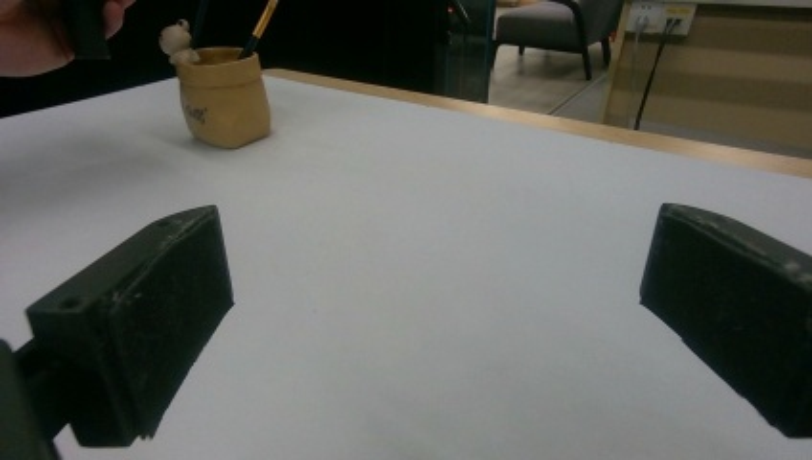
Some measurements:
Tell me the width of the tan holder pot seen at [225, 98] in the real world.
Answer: 74 millimetres
